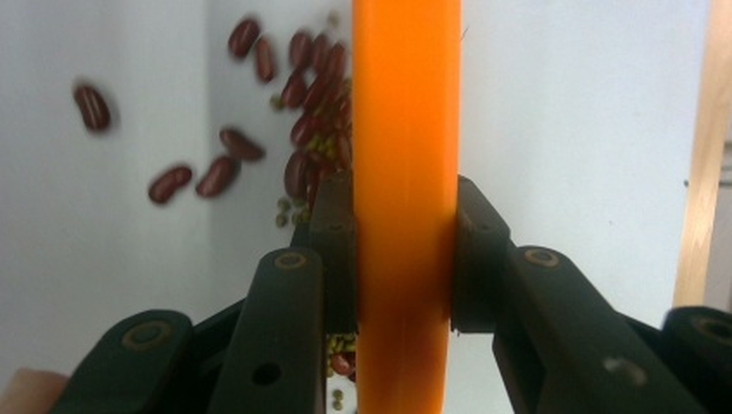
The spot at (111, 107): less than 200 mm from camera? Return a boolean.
true

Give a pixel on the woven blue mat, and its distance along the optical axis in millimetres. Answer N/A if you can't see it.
N/A

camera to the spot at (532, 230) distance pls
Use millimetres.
205 mm

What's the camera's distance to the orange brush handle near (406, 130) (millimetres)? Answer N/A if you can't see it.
63 mm

